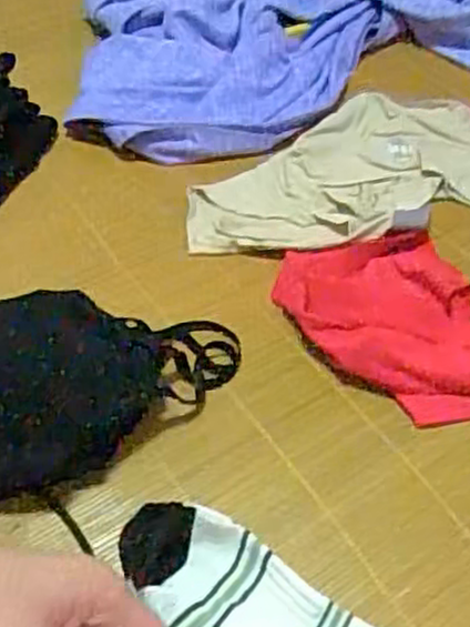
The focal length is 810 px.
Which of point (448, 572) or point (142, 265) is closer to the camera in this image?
point (448, 572)

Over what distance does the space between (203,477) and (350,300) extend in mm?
172

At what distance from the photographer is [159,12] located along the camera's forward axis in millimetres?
934

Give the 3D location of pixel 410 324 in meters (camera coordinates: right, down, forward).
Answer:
(0.131, 0.008, 0.600)

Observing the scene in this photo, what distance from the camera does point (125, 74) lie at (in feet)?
2.885

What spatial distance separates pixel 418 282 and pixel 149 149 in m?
0.325

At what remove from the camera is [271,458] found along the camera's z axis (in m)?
0.565

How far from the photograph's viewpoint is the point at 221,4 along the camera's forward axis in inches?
36.95

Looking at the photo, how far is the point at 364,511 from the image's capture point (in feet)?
1.761

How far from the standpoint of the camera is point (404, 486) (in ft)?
1.779

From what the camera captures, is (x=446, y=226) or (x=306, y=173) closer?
(x=446, y=226)

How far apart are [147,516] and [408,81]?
596 mm

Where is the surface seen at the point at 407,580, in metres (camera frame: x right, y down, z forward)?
(0.107, 0.164, 0.507)

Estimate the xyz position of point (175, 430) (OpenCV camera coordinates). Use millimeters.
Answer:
(-40, 80, 579)

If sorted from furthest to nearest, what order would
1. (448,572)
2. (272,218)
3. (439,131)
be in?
(439,131) > (272,218) > (448,572)

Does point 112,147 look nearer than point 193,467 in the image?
No

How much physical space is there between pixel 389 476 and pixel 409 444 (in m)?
0.029

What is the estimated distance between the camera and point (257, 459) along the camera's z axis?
56.5cm

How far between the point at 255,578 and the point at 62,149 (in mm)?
504

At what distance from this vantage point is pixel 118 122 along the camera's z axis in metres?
0.828

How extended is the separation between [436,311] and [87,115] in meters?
0.439

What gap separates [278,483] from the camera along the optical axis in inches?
21.80

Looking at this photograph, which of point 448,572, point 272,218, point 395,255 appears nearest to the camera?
point 448,572
